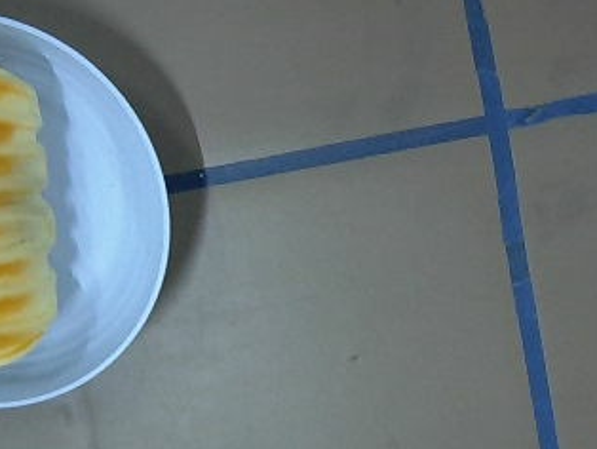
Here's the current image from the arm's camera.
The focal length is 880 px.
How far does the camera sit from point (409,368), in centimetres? 47cm
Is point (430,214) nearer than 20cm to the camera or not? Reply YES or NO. NO
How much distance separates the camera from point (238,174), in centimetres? 46cm
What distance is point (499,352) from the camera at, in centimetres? 46cm
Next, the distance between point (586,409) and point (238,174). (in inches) 9in
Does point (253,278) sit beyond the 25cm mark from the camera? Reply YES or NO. YES
